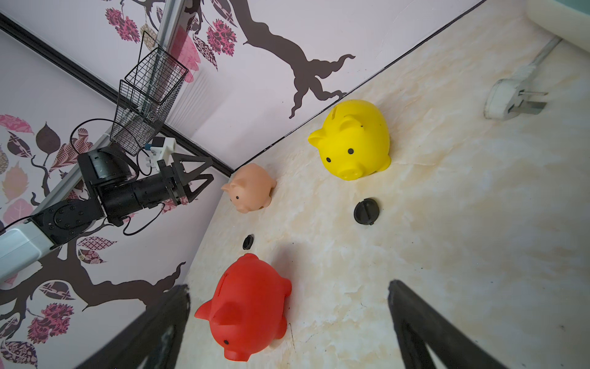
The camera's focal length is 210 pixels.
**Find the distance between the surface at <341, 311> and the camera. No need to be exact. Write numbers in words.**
twenty-six centimetres

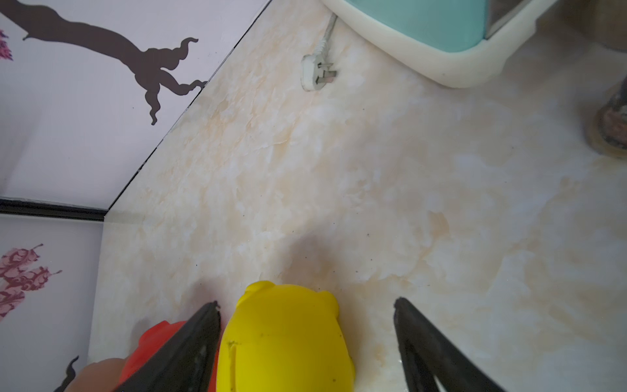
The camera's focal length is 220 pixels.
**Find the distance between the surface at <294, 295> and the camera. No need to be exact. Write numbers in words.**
eighteen centimetres

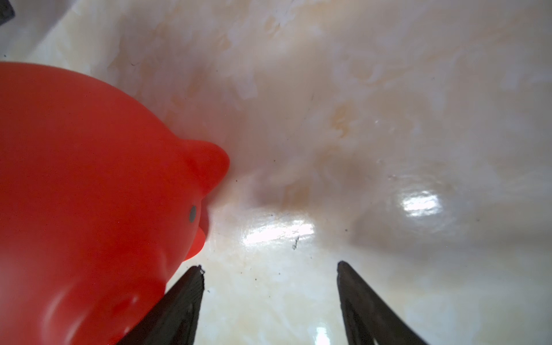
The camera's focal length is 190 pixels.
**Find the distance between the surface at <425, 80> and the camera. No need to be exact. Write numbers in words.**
nine centimetres

